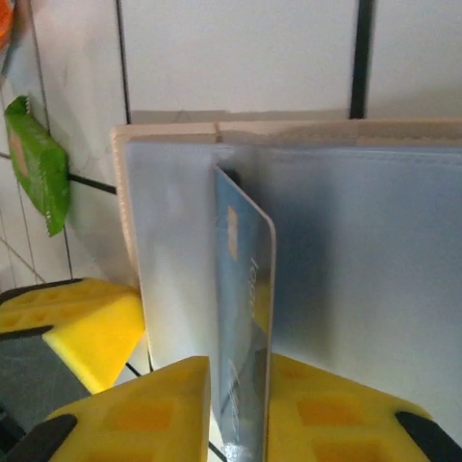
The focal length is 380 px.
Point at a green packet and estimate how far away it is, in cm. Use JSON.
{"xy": [39, 172], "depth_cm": 20.3}
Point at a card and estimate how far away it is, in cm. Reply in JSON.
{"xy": [244, 289], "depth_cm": 8.3}
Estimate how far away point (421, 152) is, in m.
0.067
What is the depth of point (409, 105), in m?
0.070
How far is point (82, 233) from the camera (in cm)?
22.0
